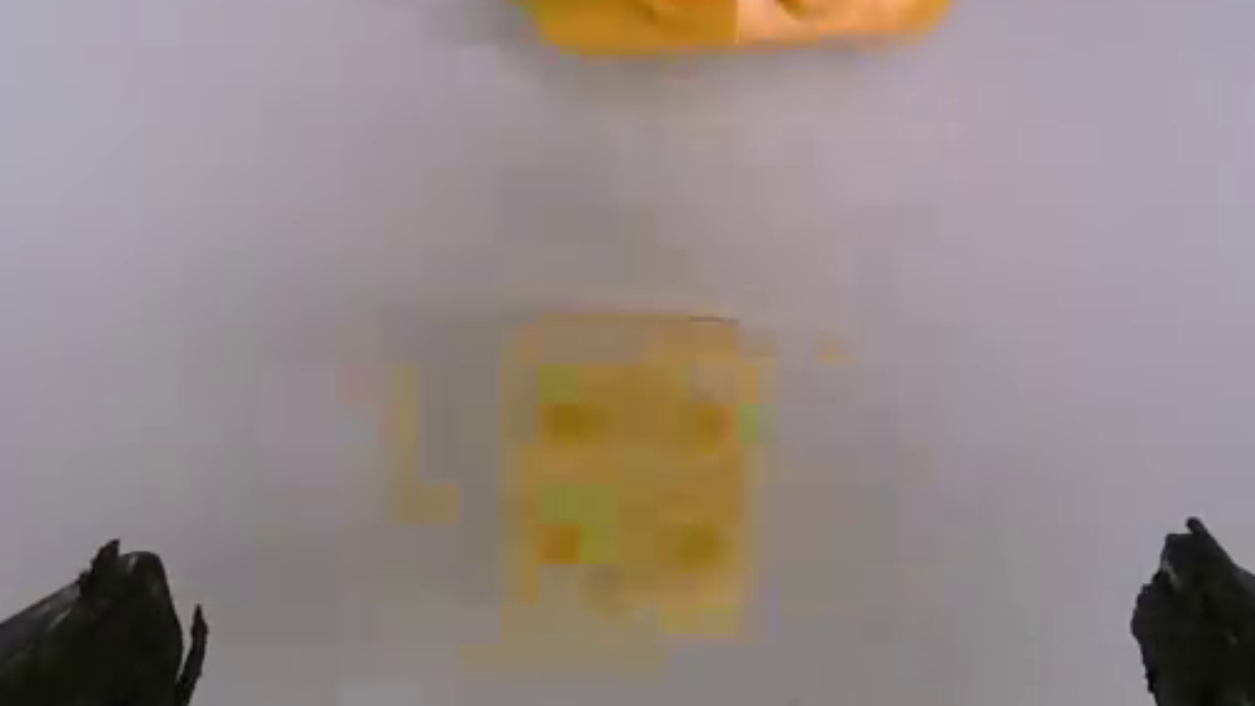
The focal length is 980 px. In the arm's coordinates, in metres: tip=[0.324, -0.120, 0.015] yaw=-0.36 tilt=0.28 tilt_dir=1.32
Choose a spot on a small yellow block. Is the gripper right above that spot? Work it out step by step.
Small yellow block: at (632, 482)
Going straight down, the gripper lands at: (652, 484)
Error right in the image: about -0.002 m
Error up in the image: about 0.000 m
Image right, in the arm's axes = (cos(yaw), sin(yaw)) = (cos(-0.36), sin(-0.36)) = (0.936, -0.352)
Image up, in the arm's axes = (-sin(yaw), cos(yaw)) = (0.352, 0.936)
Move = error right * image right + error up * image up = -0.002 * (0.936, -0.352) + 0.000 * (0.352, 0.936) = (-0.002, 0.001) m
Target = tip + move = (0.324, -0.120) + (-0.002, 0.001) = (0.322, -0.119) m
Length of the move = sqrt((-0.002)^2 + 0.001^2) = 0.002 m
Lined up (within 0.02 m)? 0.002 < 0.02, so yes
